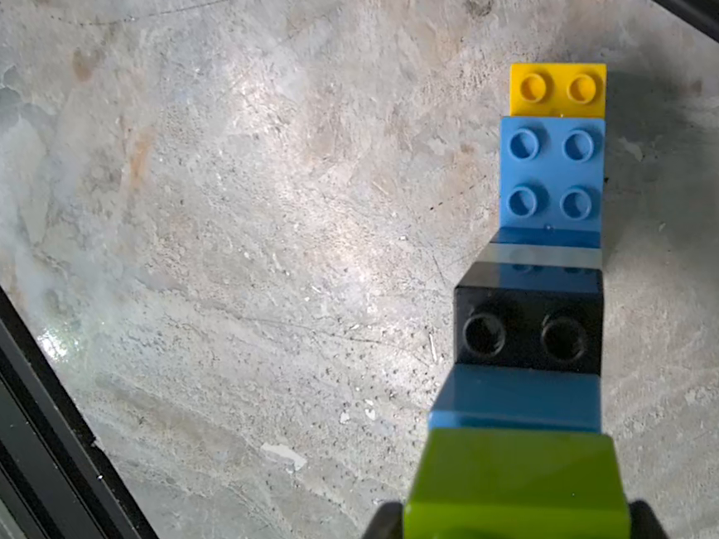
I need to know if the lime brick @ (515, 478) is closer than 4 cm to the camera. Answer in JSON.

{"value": false}

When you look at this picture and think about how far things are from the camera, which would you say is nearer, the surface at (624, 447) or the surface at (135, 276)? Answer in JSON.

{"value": "surface at (624, 447)"}

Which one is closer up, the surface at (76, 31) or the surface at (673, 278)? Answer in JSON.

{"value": "surface at (673, 278)"}

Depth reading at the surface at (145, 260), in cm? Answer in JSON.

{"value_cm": 29.0}

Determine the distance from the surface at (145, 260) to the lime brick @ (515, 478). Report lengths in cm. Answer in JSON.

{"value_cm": 23.7}

